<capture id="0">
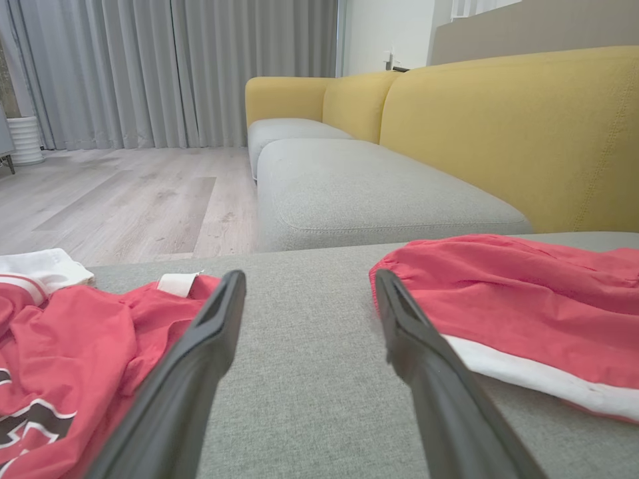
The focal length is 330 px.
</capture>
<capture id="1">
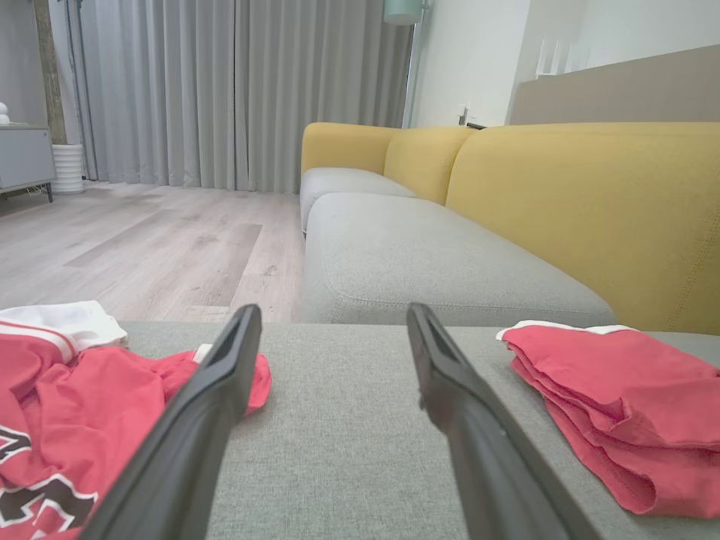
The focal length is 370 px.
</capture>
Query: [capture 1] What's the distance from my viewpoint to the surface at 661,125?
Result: 2.6 feet
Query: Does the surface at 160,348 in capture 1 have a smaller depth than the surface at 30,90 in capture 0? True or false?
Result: true
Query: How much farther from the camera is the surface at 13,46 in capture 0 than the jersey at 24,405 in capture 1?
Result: 8.2 feet
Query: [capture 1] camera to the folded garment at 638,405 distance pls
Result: 0.8 feet
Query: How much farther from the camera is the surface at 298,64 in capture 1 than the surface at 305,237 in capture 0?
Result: 8.7 feet
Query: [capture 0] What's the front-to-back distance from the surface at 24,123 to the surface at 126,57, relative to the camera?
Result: 2.0 feet
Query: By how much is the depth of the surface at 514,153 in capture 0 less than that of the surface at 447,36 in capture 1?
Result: 5.8 feet
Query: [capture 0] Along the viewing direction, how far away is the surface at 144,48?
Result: 9.8 feet
